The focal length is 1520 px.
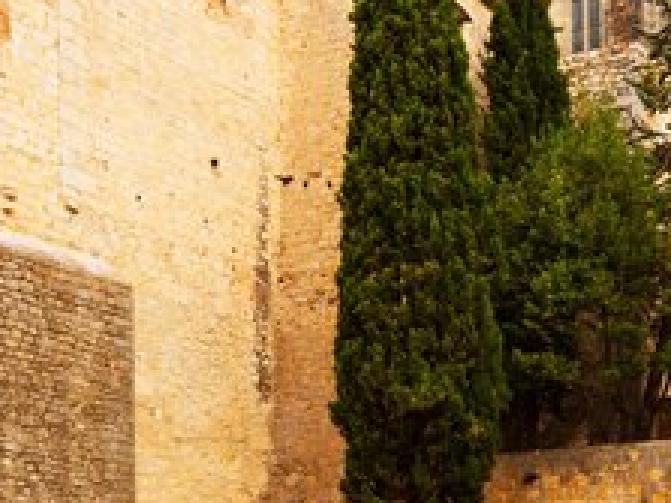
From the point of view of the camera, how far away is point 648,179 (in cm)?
2086

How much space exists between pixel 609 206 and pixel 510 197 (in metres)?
1.49

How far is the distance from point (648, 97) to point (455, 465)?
7.42 metres

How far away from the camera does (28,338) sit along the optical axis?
1773 centimetres

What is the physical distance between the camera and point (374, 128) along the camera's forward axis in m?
19.8

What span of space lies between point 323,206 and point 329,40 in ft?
8.61

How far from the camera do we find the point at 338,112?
76.9ft

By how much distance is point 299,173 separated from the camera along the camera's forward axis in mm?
23783

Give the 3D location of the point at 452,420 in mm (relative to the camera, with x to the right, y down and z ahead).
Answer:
(1445, 2067, 18618)

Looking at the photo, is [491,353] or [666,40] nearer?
[491,353]

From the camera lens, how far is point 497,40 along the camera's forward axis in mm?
23665

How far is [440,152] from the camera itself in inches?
768

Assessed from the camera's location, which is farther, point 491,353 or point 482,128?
point 482,128

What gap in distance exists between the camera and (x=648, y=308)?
20159mm

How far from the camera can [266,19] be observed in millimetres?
24223

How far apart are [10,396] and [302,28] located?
29.7ft

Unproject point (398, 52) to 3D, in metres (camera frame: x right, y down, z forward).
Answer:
(0.83, -2.61, 19.91)

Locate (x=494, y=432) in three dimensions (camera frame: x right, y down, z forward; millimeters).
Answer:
(2005, 2267, 19007)

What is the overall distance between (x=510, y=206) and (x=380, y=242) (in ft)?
7.30

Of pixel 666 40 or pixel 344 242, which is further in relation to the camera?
pixel 666 40

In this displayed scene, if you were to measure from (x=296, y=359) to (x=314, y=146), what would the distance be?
3.33 metres
